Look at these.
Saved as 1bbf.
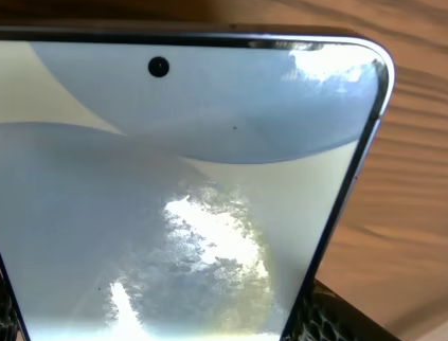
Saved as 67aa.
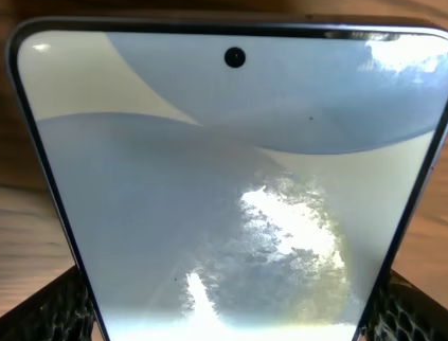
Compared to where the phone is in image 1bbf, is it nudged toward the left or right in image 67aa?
Right
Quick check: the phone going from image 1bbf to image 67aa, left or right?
Right
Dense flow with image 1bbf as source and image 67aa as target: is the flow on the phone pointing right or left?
Right
